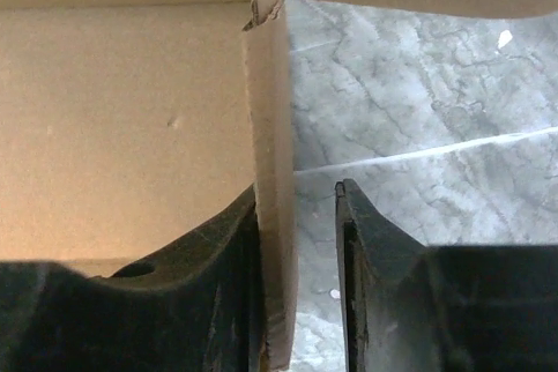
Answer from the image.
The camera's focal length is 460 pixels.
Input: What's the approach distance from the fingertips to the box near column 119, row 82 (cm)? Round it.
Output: About 2 cm along the axis.
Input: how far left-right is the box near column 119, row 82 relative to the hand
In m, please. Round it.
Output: Approximately 0.06 m to the left.
